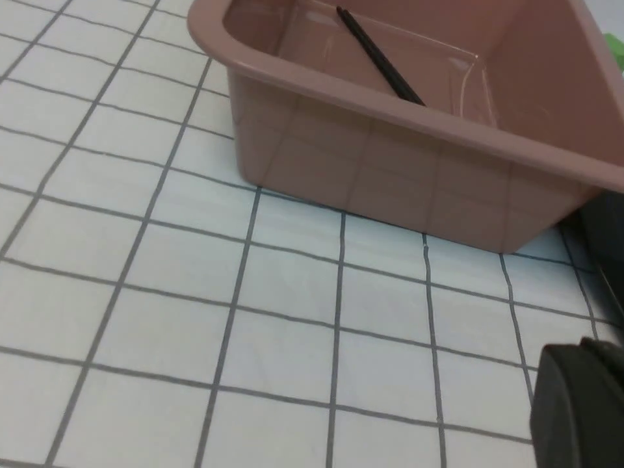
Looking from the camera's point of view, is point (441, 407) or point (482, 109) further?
point (482, 109)

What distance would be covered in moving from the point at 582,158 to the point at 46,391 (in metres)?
0.235

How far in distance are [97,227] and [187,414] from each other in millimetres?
100

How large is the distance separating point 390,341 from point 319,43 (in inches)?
10.41

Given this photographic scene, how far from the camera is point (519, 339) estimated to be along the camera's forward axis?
11.37 inches

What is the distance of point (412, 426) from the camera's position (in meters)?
0.240

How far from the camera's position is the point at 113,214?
0.916 ft

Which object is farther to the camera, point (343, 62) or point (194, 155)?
point (343, 62)

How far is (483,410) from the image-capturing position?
254 mm

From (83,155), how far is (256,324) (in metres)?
0.127

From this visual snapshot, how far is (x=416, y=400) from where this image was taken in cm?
25.0

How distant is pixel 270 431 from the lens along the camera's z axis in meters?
0.224

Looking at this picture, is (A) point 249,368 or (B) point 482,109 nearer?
(A) point 249,368

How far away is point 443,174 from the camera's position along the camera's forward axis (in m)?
0.276

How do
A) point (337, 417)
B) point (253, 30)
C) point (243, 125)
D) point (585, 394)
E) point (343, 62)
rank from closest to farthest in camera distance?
point (585, 394)
point (337, 417)
point (243, 125)
point (253, 30)
point (343, 62)

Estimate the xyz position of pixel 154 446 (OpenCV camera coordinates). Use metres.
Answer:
(-0.055, 0.075, 0.211)

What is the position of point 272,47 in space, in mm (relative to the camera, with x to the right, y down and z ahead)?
(-26, -123, 392)

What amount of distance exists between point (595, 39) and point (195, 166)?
25.4 cm

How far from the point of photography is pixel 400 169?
0.278 m

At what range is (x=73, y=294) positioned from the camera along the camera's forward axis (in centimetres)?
24.5

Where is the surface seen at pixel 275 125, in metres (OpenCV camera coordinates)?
(-0.016, -0.049, 0.268)

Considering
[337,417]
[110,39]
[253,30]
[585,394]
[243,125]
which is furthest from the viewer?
[110,39]

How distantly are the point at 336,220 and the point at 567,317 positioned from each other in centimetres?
13.4
